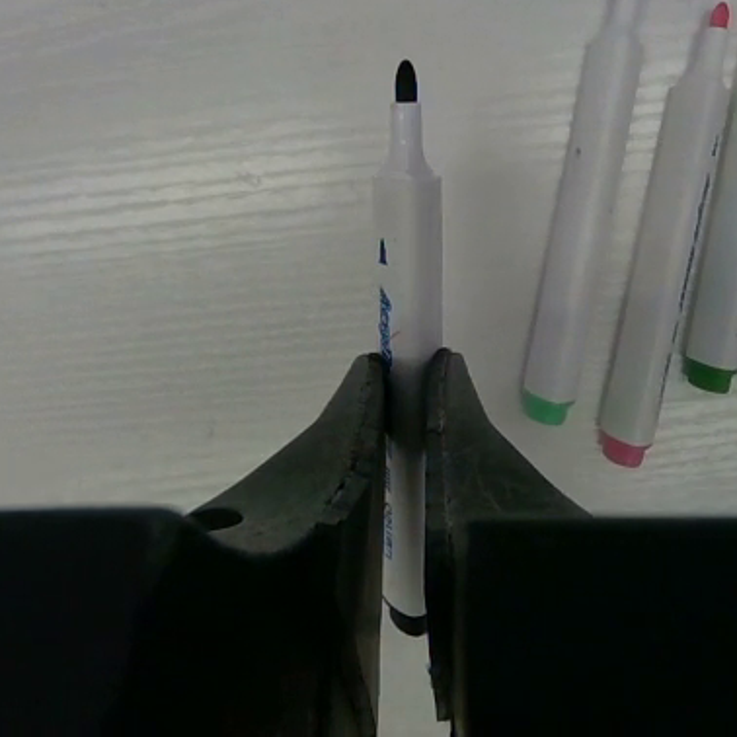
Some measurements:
<question>Looking at the picture, what's the actual width of the pens?</question>
<answer>1.5 cm</answer>
<question>If you measured the pens with a tape, what would you get along its longest side?</question>
<answer>11.3 cm</answer>
<question>Give the 3D distance separating the black-tipped pen near (408,240) and the pens near (671,232).</question>
<answer>7.8 cm</answer>
